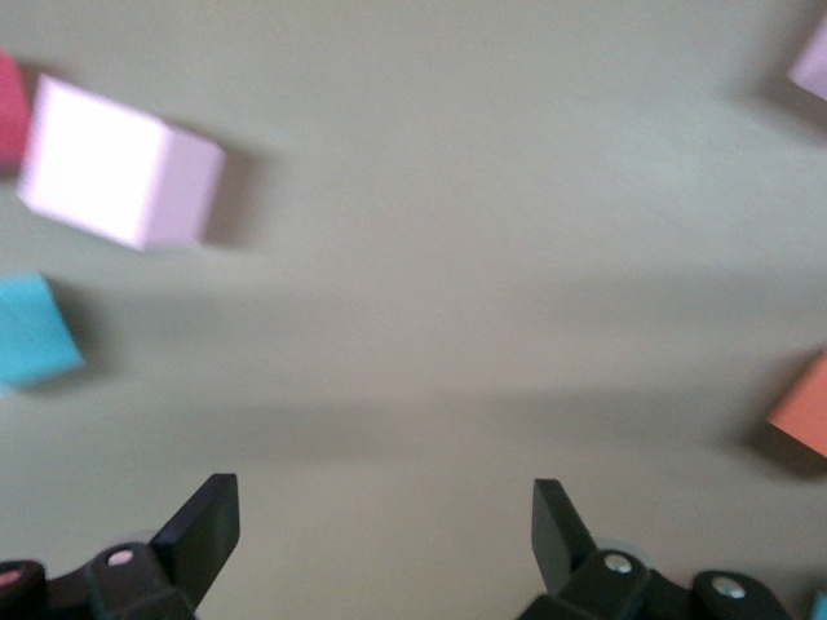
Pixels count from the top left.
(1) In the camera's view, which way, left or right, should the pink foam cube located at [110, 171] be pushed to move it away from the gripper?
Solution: left
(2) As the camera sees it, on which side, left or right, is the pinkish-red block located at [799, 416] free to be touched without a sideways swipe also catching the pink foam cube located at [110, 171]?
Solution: right
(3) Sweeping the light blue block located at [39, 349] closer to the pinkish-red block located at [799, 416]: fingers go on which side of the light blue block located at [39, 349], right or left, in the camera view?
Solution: left
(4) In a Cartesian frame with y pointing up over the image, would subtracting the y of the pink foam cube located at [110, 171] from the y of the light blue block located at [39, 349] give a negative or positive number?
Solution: negative
